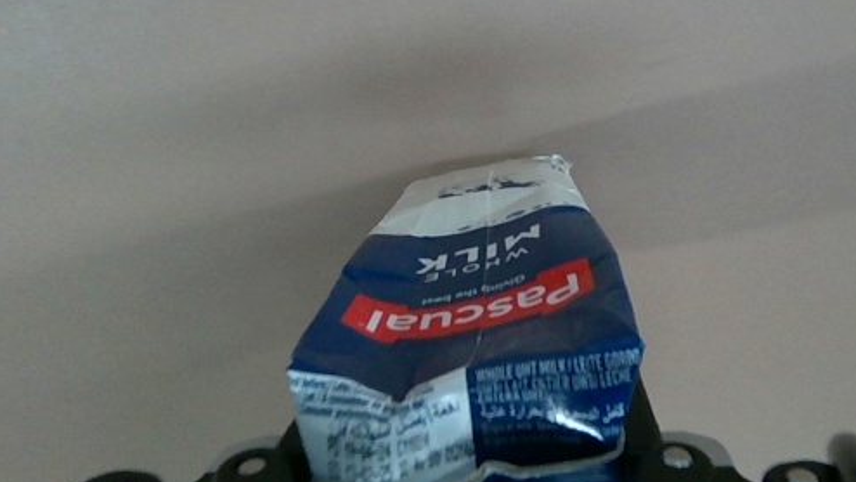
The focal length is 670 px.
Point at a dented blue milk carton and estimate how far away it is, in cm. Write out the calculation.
Position in the image: (465, 363)
Edges: (293, 360), (640, 357)
Size in the image = sqrt((640 - 293)^2 + (360 - 357)^2) = 347 px
Real size: about 6.5 cm
Distance from the camera = focal length * real size / size in the image = 670 * 6.5 / 347 = 12.6 cm
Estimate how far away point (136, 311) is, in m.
0.381
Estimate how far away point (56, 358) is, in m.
0.389
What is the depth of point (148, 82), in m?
0.347
